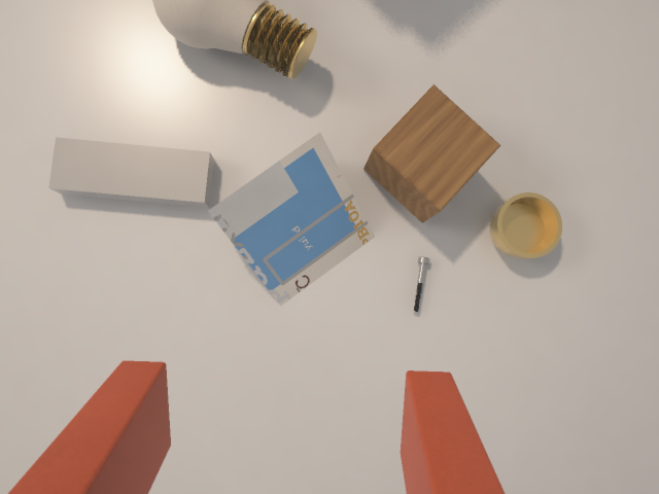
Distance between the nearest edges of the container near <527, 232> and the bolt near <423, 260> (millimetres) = 32
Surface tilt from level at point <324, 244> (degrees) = 43
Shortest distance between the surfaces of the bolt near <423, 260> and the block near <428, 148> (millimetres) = 17
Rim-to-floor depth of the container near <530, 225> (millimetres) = 13
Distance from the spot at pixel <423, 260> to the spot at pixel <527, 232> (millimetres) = 54
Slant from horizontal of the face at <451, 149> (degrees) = 0
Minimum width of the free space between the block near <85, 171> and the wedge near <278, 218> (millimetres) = 11
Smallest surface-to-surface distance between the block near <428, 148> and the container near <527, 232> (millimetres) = 21
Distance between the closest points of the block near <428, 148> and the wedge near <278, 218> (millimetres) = 15
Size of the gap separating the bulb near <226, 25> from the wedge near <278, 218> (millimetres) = 35
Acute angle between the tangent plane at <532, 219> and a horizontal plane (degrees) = 0
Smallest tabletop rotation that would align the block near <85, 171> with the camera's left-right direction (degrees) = 5
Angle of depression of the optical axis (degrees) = 84
